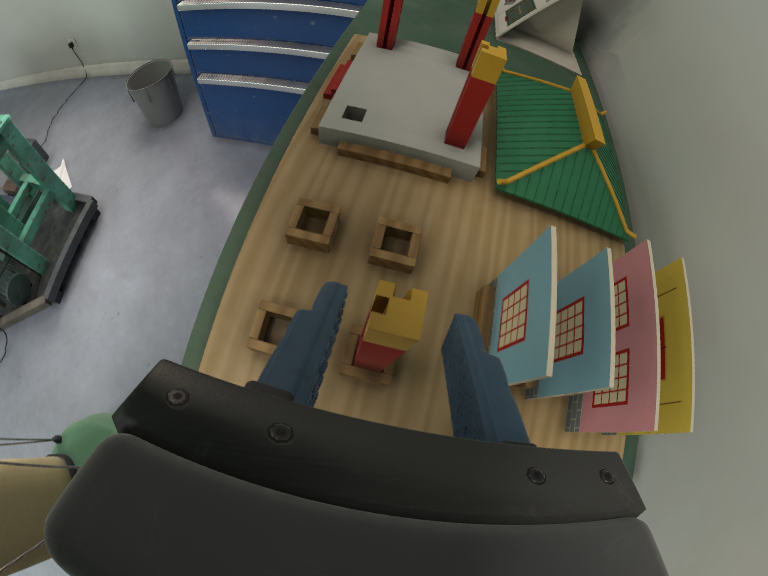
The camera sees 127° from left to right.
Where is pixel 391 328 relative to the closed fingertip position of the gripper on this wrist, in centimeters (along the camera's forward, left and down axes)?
(-0.9, 0.2, 0.3)

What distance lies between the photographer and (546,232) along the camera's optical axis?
0.692 feet

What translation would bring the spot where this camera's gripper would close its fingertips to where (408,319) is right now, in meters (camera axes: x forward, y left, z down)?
(-0.007, -0.005, 0.000)

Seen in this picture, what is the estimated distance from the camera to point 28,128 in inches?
47.75

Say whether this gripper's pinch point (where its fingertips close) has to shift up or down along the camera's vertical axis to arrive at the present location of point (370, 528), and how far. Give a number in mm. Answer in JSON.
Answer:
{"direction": "down", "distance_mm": 22}

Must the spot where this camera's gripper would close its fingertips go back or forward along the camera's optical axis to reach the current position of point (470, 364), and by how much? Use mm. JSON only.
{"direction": "back", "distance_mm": 38}

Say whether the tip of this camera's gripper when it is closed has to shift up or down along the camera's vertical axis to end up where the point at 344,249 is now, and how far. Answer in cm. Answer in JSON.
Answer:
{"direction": "up", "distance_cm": 4.8}

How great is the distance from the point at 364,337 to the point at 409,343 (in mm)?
22

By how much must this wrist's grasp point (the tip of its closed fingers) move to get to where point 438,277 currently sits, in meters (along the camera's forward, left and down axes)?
(0.157, -0.044, -0.023)

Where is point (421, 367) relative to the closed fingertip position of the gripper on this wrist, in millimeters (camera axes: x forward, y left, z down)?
(128, -25, 52)

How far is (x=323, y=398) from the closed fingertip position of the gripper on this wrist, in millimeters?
142

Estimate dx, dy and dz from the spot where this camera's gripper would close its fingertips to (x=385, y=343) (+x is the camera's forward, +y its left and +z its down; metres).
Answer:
(0.011, 0.005, 0.013)

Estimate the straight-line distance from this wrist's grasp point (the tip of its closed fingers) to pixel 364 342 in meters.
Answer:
0.028

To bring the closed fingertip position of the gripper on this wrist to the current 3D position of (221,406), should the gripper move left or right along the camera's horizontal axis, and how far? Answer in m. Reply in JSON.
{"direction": "left", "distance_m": 0.035}

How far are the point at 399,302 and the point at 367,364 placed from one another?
0.107 meters

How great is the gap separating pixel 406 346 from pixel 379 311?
21 mm

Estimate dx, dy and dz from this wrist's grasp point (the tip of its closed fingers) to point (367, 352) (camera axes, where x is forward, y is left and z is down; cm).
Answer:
(4.4, 1.5, 2.4)

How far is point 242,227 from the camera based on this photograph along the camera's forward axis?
0.316 m

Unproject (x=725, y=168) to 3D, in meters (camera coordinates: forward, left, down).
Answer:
(0.239, -0.390, -0.136)

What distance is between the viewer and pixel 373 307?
0.525 feet
